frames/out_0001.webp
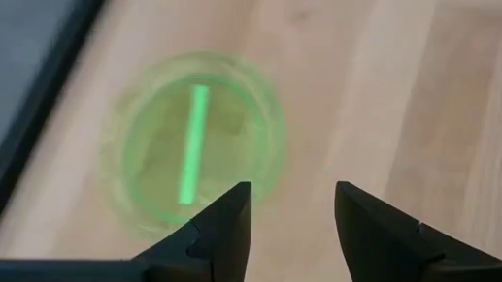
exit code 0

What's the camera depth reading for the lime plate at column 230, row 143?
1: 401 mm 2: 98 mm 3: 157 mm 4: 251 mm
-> 4
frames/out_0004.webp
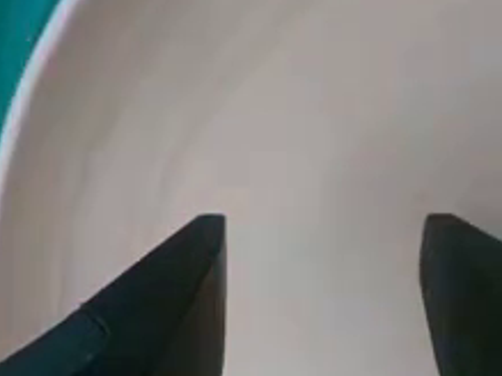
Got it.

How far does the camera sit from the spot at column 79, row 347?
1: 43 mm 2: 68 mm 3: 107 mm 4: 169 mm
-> 2
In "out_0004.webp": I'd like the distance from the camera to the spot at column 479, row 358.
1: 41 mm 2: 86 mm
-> 2
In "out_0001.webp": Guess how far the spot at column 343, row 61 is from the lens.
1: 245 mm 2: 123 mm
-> 1
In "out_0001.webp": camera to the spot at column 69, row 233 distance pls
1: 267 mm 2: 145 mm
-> 1
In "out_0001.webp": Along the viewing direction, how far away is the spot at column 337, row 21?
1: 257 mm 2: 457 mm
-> 1
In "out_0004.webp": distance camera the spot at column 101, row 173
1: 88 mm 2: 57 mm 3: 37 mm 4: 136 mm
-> 4
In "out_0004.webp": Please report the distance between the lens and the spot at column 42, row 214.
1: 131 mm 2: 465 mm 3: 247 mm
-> 1
